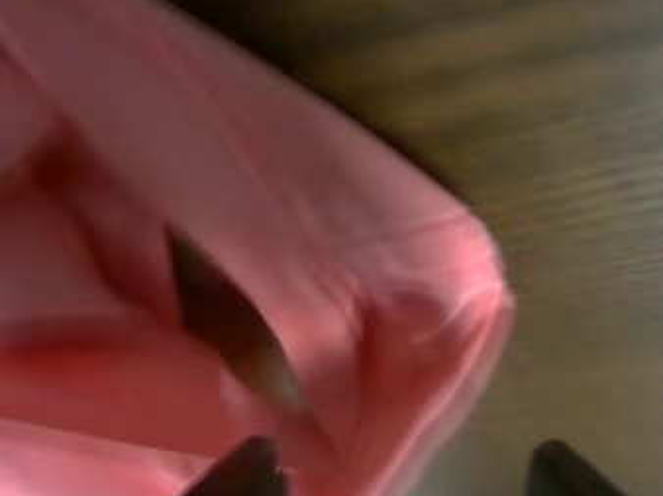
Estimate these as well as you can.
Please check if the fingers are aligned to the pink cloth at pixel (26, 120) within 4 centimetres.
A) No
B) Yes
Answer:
A)
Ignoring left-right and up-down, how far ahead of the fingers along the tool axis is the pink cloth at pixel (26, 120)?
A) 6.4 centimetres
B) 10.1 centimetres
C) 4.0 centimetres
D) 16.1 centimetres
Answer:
C)
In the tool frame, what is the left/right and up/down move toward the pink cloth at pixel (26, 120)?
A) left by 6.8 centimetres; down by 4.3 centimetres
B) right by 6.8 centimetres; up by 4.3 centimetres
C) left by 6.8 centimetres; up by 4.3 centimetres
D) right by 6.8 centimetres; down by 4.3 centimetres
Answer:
C)
